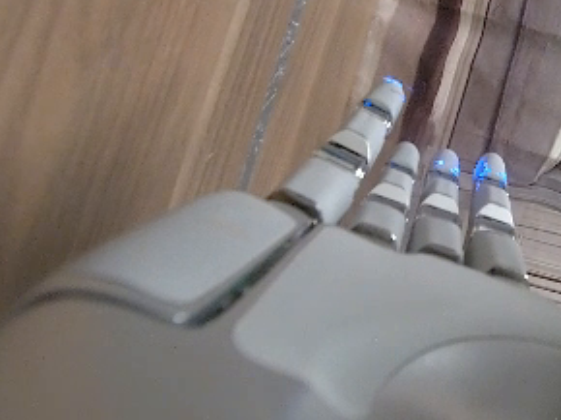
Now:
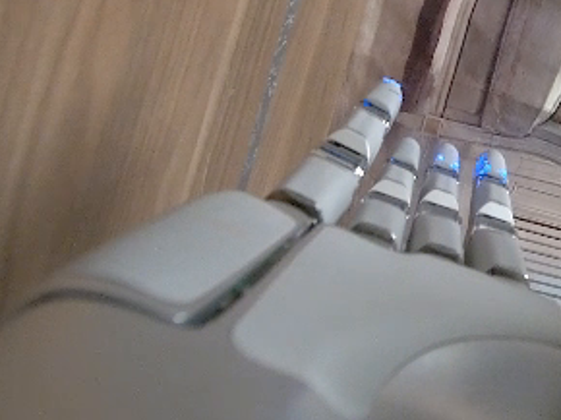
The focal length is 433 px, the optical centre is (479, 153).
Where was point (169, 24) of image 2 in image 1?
[128, 88]
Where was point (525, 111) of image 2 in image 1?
[530, 159]
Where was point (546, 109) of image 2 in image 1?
[552, 156]
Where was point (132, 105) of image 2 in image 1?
[77, 186]
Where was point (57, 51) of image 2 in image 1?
out of view
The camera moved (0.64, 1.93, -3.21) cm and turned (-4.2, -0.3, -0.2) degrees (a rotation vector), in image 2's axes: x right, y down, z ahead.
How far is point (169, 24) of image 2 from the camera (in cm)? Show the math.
Match in image 1: (128, 88)
Lens distortion: small, but non-square pixels can throw off triangulation
Estimated depth ≈ 20.8 cm
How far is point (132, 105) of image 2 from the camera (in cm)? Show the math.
Match in image 1: (77, 186)
Lens distortion: small
Without the rotation = (77, 186) rotated by (4.2, 0.3, 0.2) degrees = (82, 153)
Shift in x = 82 − 132 = -50 px
Pixels from centre = 82 − 479 = -397 px
Depth = (focal length × move right − pixels from centre × move ahead) ÷ shift = (433 × 0.64 − (-397) × (-3.21)) ÷ (-50) = (277.12 − 1274.37) ÷ (-50) = -997.25 ÷ (-50) = 19.9 cm
